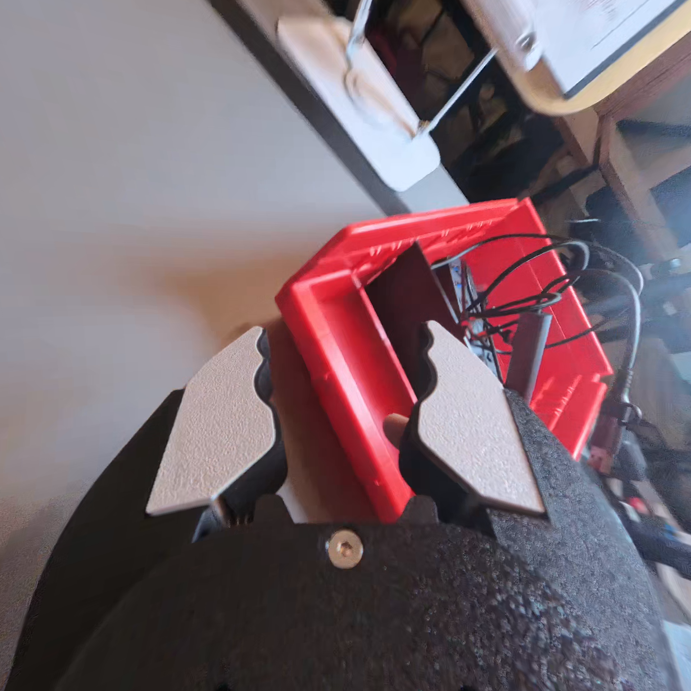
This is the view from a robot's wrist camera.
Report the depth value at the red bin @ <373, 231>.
I'd estimate 16.4 centimetres.

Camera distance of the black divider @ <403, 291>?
Looks like 24.3 centimetres.

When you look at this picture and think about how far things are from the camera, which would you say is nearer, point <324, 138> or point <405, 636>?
point <405, 636>

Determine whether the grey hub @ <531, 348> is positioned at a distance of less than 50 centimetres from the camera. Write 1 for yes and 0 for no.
1

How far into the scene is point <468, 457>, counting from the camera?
It's 6.9 centimetres away.

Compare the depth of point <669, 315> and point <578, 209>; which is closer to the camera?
Point <669, 315>.

